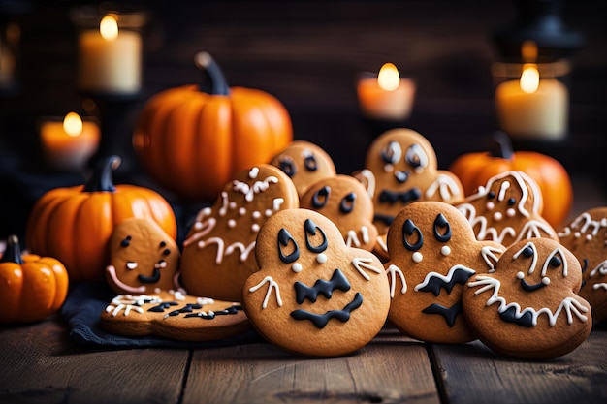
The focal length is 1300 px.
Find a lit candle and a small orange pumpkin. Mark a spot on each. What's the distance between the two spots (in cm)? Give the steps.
Lit candle: at (110, 59), depth: about 110.6 cm
Small orange pumpkin: at (208, 134), depth: about 105.3 cm
Gap across the image: about 11.0 cm
Depth gap = 110.6 - 105.3 = 5.3 cm
Distance = sqrt(gap across the image^2 + depth gap^2) = sqrt(11.0^2 + 5.3^2) = 12.2 cm
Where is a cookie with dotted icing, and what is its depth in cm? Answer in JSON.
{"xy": [314, 288], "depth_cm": 76.8}
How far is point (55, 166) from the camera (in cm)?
113.3
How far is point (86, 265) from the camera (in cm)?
89.9
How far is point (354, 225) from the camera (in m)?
0.843
